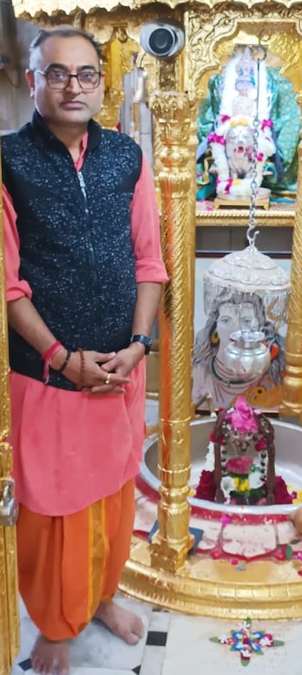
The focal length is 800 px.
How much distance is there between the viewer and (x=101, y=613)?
7.77 feet

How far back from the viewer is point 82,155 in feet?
6.27

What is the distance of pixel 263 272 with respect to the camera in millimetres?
3024

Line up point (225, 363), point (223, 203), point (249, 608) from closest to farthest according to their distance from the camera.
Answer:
point (249, 608) < point (225, 363) < point (223, 203)

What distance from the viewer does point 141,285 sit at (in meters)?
2.10

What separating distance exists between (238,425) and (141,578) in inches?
24.0

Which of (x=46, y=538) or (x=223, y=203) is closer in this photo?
(x=46, y=538)

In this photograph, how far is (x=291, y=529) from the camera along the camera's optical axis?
268 centimetres

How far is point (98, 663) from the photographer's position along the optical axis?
2223 millimetres

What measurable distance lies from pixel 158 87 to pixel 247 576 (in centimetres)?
145

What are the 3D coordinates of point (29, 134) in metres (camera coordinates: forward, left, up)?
(1.88, 0.29, 0.48)

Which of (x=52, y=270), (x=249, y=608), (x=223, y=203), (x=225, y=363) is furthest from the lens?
(x=223, y=203)

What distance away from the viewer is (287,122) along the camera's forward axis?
3943mm

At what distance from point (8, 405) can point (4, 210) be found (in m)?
0.53

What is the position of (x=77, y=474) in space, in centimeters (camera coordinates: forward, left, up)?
(202, 18, -34)

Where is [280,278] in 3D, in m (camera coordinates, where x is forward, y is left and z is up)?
(3.06, -0.50, 0.23)

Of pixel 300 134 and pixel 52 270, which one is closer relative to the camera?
pixel 52 270

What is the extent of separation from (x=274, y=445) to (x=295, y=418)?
0.33 metres

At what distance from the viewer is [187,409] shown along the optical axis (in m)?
2.42

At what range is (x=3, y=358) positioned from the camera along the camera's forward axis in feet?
4.68

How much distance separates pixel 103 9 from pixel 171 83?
0.86 feet

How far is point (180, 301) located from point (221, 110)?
1.95 metres

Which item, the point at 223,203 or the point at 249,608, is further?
the point at 223,203
